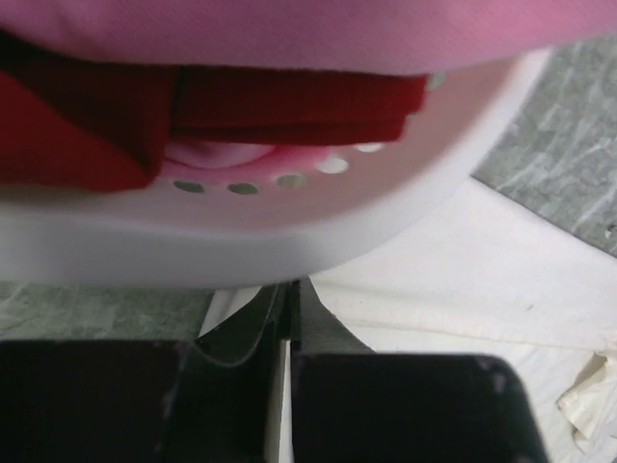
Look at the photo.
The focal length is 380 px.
> Estimate how far from the lens pixel (598, 219) is. Answer in mm. Roughly is fine. Reply in plain English.
Roughly 300mm from the viewpoint.
> How far would I have to move to get from pixel (271, 342) to pixel (298, 138) in a straight line in mm? Roughly is fine. Reply in plain English.
Estimated: 42mm.
> Which one is more in the foreground, pixel (148, 13) or pixel (271, 342)? Reply in plain English.
Pixel (148, 13), I think.
> depth check: pixel (491, 326) vs pixel (182, 322), which is farther
Reply in plain English.
Pixel (491, 326) is farther.
> Out of pixel (100, 368) and pixel (298, 138), which is closer in? Reply in plain English.
The closer one is pixel (100, 368).
> Checking: how far is pixel (598, 219) from pixel (148, 13) in mm? Roughly is fine. Reply in plain English.
Close to 357mm.
> Find the distance between pixel (100, 368) and pixel (182, 322). Answer in mm. Roughly is fine. Reply in plain English.
Around 140mm, point to point.
